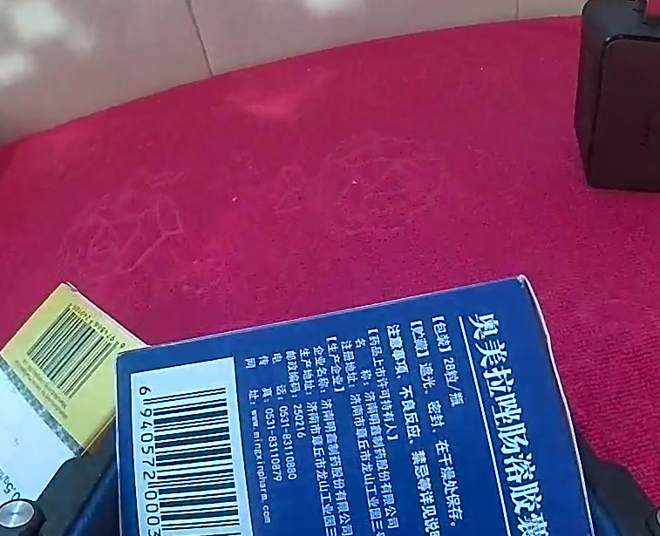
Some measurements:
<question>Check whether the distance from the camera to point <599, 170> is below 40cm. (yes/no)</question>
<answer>Yes.</answer>
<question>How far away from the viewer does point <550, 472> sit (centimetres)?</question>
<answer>The distance between the lens and point <550, 472> is 7.2cm.</answer>
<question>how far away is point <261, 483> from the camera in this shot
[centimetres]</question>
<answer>From where the picture was taken, point <261, 483> is about 7.9cm away.</answer>
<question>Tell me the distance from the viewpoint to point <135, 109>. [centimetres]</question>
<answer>Measured from the camera, point <135, 109> is 30.8cm away.</answer>
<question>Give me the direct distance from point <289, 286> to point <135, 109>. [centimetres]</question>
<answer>The 3D distance between point <289, 286> and point <135, 109> comes to 19.4cm.</answer>
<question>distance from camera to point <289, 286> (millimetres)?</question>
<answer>Point <289, 286> appears at a camera distance of 184mm.</answer>
